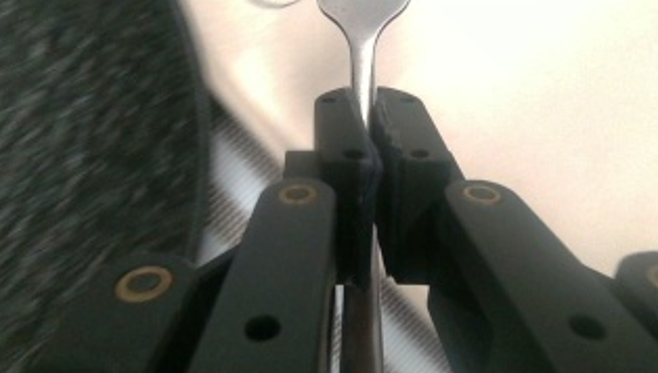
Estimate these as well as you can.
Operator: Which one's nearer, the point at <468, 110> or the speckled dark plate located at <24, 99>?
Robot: The speckled dark plate located at <24, 99> is nearer the lens.
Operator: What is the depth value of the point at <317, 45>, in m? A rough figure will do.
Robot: I'd estimate 0.15 m.
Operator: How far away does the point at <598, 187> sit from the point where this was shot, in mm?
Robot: Around 160 mm.
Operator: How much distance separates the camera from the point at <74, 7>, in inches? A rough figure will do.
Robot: It's 5 in away.
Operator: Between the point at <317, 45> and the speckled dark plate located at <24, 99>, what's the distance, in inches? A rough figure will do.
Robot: 3 in or so.
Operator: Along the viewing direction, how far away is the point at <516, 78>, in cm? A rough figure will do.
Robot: 16 cm from the camera.
